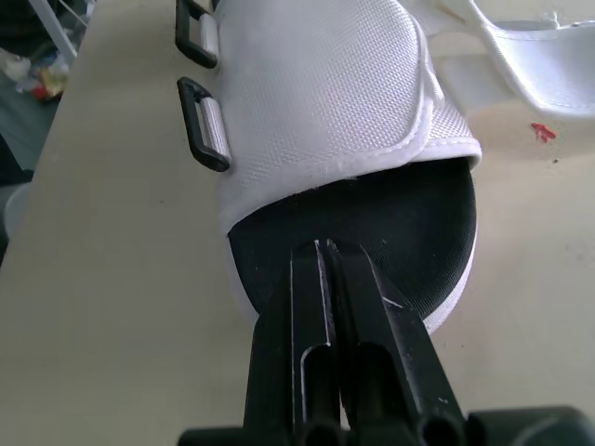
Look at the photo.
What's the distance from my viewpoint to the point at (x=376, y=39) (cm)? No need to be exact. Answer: 12
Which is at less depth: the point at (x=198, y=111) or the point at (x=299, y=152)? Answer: point at (x=299, y=152)
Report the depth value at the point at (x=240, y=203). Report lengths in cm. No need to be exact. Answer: 11
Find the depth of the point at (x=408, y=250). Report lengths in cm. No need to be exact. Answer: 11
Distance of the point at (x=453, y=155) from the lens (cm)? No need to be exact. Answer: 11
